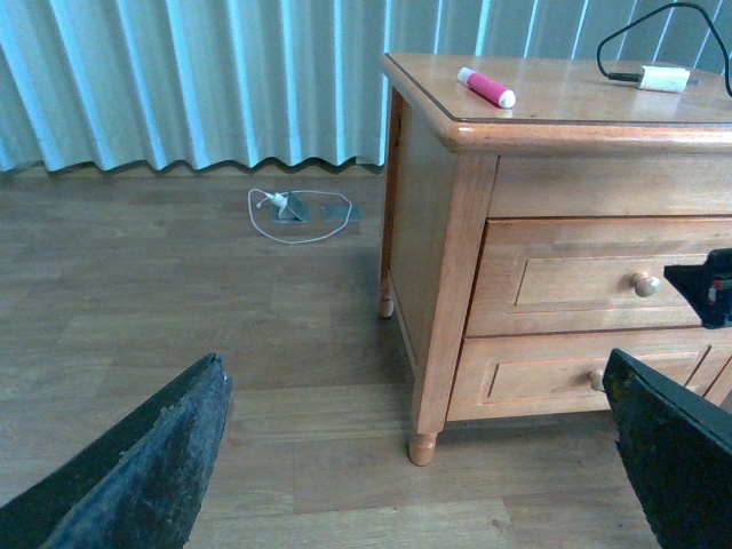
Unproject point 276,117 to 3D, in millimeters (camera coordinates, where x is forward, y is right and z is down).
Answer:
(1500, -294, -538)

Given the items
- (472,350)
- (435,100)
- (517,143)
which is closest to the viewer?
(517,143)

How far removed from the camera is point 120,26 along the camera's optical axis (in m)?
1.29

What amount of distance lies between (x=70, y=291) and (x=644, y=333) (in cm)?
110.9

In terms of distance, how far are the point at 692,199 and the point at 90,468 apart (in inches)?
21.24

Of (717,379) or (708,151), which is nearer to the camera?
(708,151)

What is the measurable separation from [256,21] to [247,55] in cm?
10.1

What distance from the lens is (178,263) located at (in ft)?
3.68

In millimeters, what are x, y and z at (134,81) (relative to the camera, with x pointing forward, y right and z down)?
(1370, -700, -602)

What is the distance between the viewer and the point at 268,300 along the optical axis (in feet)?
3.31

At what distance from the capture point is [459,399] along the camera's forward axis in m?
0.58

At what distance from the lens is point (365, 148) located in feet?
5.22

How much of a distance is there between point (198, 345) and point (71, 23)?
1074 millimetres

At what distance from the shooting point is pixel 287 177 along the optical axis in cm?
160.0

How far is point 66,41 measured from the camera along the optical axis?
4.217 ft

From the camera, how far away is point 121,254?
115.1 centimetres

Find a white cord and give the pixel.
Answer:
[277, 200]

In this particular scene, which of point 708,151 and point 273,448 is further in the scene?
point 273,448
